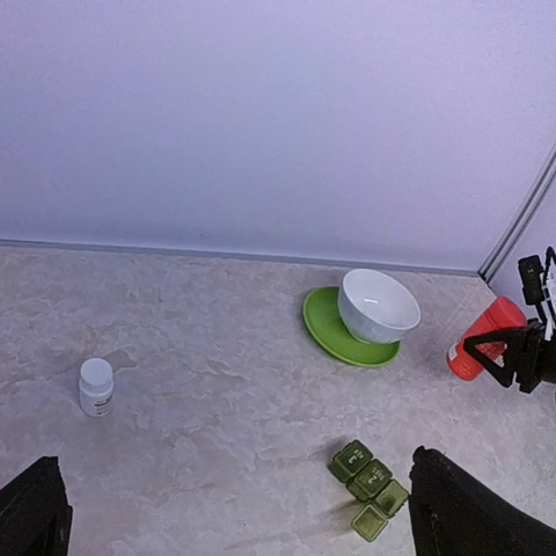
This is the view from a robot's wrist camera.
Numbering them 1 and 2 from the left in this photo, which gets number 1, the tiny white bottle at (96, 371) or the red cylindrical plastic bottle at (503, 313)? the tiny white bottle
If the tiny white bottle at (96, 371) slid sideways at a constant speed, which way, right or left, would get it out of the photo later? right
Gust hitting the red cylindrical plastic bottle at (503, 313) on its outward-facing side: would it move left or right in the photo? left
